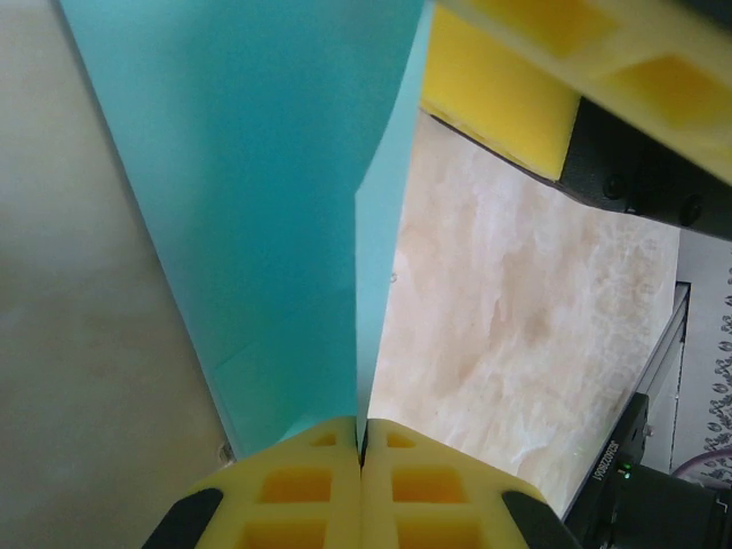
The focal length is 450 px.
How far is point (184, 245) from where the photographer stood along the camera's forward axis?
0.262 ft

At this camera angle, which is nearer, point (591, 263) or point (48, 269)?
point (48, 269)

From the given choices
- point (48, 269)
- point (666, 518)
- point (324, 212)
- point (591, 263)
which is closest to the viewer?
point (48, 269)

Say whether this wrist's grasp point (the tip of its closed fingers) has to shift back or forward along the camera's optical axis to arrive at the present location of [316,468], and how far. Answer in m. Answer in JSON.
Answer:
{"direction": "back", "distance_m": 0.023}

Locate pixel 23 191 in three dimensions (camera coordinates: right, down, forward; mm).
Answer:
(-48, -12, 63)

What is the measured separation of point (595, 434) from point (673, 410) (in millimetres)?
352

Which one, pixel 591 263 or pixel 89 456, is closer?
pixel 89 456

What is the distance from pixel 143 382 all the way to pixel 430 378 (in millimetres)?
93

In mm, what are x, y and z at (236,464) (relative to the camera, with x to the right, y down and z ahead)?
(-19, 29, 71)

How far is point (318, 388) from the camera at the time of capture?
0.322 ft

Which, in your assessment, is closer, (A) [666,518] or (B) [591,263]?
(B) [591,263]

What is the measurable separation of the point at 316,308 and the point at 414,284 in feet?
0.155

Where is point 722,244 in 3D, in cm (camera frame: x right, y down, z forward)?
(39.8, -3.7, 48.6)

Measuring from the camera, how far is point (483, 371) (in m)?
0.173

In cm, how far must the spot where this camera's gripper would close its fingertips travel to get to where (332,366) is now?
1.7

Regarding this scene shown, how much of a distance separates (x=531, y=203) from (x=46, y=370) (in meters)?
0.172

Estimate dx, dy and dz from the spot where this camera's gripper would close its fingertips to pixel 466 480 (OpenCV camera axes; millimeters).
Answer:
(15, -4, -28)

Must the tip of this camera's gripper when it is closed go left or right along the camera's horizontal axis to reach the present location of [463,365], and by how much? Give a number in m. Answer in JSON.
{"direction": "right", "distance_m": 0.037}

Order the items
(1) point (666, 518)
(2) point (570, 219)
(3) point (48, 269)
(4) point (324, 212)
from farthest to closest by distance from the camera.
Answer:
(1) point (666, 518) > (2) point (570, 219) > (4) point (324, 212) > (3) point (48, 269)

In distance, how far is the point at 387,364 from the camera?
13.0 centimetres

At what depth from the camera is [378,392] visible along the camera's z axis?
0.128 metres

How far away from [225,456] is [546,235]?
0.163 metres

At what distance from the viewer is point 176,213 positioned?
0.256 ft

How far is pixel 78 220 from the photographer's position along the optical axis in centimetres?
6.9

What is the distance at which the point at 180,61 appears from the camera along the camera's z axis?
0.241ft

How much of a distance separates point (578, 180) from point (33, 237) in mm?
109

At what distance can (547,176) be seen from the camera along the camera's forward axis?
10.6 centimetres
